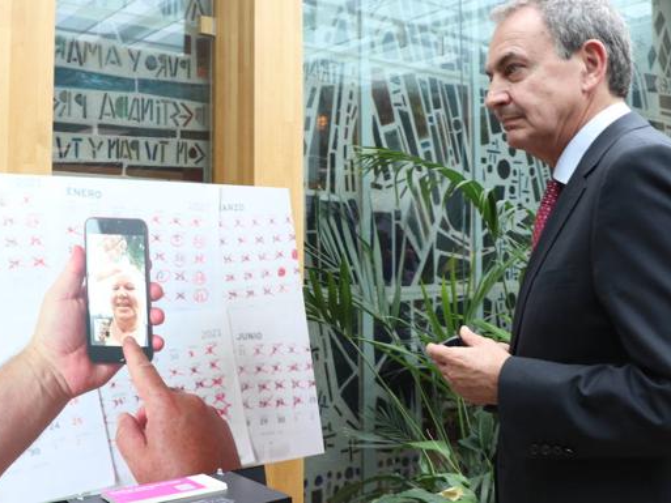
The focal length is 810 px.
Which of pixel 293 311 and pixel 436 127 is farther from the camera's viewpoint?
pixel 436 127

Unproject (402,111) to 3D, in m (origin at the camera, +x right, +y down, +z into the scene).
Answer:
(0.26, -0.56, 3.24)

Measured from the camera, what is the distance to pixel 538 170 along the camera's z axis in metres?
3.78

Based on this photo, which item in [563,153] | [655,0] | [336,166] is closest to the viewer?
[563,153]

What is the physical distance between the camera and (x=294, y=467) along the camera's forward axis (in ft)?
8.69

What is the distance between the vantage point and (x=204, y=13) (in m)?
2.74

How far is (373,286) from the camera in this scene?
308cm

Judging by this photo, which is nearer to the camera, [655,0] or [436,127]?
[436,127]

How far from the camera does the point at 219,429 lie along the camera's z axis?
5.81 feet

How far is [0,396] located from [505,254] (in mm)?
2452

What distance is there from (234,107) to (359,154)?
0.57m

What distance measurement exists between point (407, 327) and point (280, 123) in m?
1.00

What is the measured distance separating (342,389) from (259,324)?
119cm

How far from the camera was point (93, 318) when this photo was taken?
1.62m

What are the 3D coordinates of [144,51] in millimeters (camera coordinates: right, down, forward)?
(-609, -638, 2591)

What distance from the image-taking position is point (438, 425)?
9.94 ft

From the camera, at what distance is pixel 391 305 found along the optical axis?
3.14 meters

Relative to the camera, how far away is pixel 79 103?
2.44 metres

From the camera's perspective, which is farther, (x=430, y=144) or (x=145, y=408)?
(x=430, y=144)

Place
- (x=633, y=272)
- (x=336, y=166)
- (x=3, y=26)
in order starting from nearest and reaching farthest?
(x=633, y=272) → (x=3, y=26) → (x=336, y=166)

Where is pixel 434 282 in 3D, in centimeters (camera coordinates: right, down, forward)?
(40, 13, 331)

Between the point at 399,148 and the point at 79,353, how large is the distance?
190 centimetres

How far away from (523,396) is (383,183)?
6.40ft
